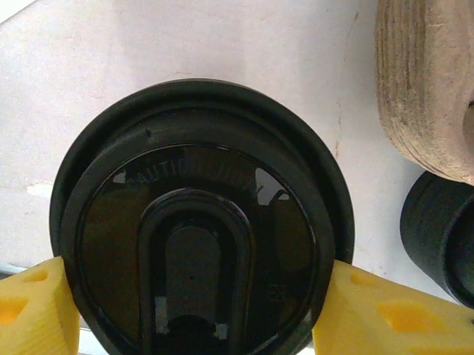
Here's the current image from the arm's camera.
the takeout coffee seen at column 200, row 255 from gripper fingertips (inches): 0.7
